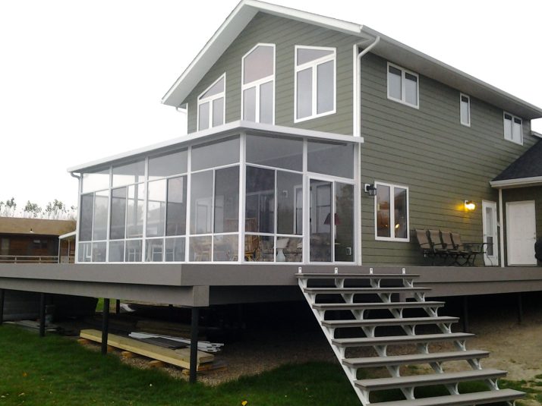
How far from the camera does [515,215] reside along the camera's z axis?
14.1m

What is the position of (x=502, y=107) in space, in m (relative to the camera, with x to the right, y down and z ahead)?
(5.78, -2.39, 14.41)

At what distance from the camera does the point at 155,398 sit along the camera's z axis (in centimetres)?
702

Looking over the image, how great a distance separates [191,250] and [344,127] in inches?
142

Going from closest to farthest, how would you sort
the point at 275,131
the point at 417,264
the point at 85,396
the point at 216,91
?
1. the point at 85,396
2. the point at 275,131
3. the point at 417,264
4. the point at 216,91

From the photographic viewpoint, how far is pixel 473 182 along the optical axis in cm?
1335

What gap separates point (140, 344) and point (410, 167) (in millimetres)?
6141

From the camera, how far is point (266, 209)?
879cm

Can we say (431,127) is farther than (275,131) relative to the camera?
Yes

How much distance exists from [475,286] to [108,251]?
22.6 feet

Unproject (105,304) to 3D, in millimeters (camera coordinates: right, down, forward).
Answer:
(-2719, 1675, 9588)

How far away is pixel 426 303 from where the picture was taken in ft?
25.7

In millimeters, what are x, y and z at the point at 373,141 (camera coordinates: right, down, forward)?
(1882, -1133, 10653)

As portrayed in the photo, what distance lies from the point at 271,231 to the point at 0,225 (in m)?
29.8

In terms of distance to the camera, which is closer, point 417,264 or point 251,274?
point 251,274

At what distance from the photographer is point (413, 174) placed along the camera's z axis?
11.6 metres

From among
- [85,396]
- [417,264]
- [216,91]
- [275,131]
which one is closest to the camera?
[85,396]

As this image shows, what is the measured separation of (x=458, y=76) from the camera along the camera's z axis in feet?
39.5

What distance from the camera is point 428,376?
6188mm

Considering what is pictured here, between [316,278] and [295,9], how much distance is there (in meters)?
5.86

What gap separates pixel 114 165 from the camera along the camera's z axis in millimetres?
11346

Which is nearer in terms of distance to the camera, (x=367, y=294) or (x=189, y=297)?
(x=189, y=297)

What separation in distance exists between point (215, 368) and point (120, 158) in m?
4.76
